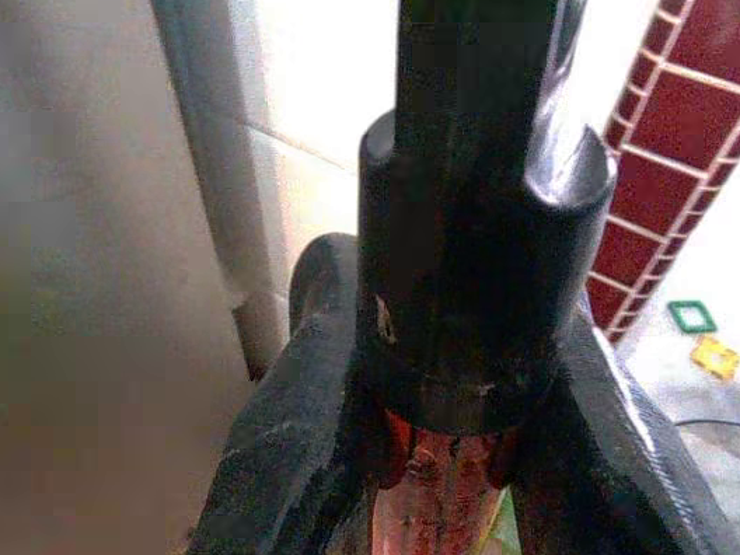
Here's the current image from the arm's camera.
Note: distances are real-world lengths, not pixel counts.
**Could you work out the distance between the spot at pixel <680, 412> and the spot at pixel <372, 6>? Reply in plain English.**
The spot at pixel <680, 412> and the spot at pixel <372, 6> are 813 millimetres apart.

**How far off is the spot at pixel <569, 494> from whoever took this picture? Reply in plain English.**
From the viewpoint of this photo, the spot at pixel <569, 494> is 61 millimetres away.

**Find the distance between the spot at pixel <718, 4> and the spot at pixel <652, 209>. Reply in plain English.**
The distance separating the spot at pixel <718, 4> and the spot at pixel <652, 209> is roughly 116 millimetres.

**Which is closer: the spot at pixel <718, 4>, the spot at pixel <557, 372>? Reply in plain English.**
Of the two, the spot at pixel <718, 4> and the spot at pixel <557, 372>, the one nearest the camera is the spot at pixel <557, 372>.

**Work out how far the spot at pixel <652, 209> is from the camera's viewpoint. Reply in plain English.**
The spot at pixel <652, 209> is at a depth of 323 millimetres.

